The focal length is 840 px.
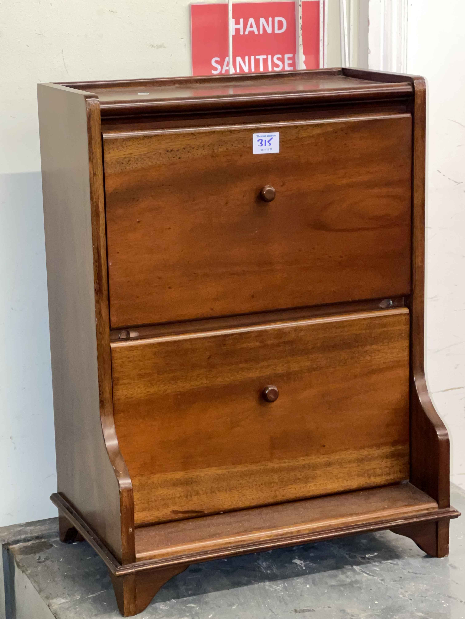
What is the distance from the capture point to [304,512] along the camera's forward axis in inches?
56.6

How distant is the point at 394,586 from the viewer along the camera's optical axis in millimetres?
1394

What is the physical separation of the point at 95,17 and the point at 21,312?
60 cm

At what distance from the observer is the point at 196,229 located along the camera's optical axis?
1.32 metres

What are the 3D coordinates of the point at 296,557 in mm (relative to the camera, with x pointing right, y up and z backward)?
(116, -448, -1509)

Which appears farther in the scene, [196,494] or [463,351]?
[463,351]

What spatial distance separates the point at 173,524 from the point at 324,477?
0.91ft

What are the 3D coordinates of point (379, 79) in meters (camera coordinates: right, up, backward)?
(0.26, 0.41, -1.50)

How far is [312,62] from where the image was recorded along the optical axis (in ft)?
5.94

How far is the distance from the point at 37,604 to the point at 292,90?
0.98 metres

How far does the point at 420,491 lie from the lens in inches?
59.4

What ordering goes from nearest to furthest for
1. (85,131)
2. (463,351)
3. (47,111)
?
(85,131) < (47,111) < (463,351)

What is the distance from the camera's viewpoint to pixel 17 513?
1745 millimetres

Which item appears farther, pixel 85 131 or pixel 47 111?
pixel 47 111

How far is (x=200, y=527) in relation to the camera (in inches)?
54.5

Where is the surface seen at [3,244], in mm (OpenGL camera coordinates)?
(-451, 129, -1651)

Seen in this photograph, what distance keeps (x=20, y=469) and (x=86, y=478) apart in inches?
13.8

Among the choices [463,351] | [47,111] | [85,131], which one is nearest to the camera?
[85,131]

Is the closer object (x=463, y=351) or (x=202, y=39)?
(x=202, y=39)

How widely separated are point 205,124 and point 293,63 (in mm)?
576

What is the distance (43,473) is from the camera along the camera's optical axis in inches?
69.1

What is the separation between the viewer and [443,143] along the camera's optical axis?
1984mm

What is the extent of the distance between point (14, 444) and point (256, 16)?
102cm
